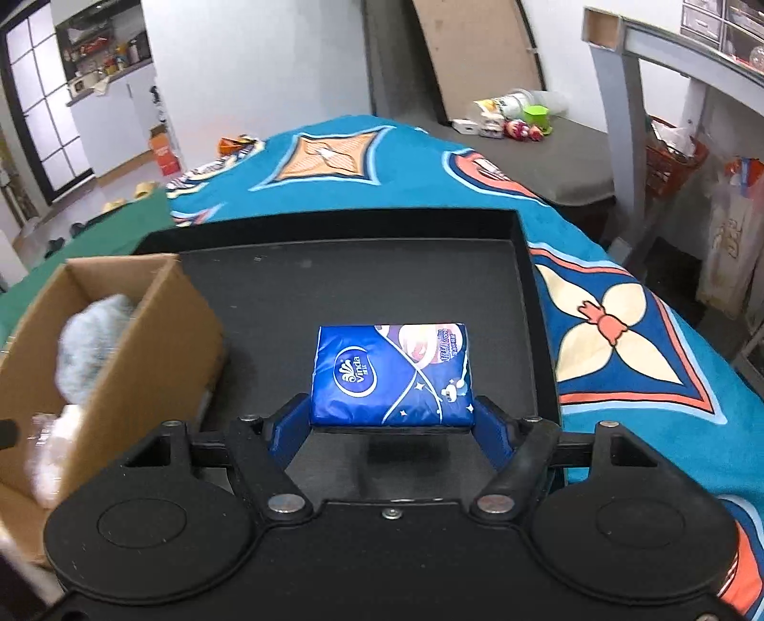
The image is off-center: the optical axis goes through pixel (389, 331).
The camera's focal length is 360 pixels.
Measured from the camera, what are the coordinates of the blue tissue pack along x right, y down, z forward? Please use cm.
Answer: (0.0, 2.3, 13.3)
